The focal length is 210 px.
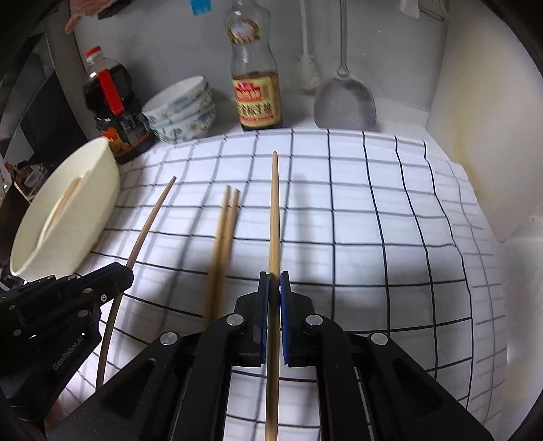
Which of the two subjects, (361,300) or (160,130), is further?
(160,130)

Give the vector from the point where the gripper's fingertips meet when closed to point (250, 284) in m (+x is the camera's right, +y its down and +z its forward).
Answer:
(-0.020, 0.007, 0.040)

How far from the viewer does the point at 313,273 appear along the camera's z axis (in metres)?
0.169

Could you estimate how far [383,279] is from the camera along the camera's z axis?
0.513 ft

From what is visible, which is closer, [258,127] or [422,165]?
[422,165]

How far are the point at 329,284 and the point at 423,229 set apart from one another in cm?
11.9

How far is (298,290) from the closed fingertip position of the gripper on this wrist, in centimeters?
4.0

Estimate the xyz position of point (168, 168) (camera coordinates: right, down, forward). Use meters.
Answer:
(-0.152, -0.092, 0.267)

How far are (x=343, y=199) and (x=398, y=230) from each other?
6.6 cm

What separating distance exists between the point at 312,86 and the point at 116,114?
0.344m

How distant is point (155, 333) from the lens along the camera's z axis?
0.148 metres

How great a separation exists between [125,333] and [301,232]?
200 millimetres

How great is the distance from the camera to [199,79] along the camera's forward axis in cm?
25.4

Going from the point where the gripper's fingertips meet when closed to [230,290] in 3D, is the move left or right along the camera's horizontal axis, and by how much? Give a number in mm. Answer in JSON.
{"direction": "left", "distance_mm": 36}

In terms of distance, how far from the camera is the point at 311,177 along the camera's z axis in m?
0.230

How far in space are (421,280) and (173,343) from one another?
188 mm

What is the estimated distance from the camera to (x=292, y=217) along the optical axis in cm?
20.3

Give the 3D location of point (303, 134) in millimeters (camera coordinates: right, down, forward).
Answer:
(41, -127, 250)

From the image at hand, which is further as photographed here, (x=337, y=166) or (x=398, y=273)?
(x=337, y=166)

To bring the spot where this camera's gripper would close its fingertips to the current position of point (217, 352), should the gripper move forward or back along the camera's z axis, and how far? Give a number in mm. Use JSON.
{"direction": "back", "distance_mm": 71}

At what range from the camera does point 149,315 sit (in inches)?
6.22

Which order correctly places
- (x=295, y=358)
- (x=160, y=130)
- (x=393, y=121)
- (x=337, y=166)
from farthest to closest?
(x=393, y=121)
(x=160, y=130)
(x=337, y=166)
(x=295, y=358)

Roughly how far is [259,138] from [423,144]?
0.230 m

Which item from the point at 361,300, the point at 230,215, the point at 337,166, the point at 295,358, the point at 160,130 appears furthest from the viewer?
the point at 160,130

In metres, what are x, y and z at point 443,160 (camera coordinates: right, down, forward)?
(0.246, -0.103, 0.214)

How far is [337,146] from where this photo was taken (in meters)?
0.240

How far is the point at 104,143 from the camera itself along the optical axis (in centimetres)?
22.1
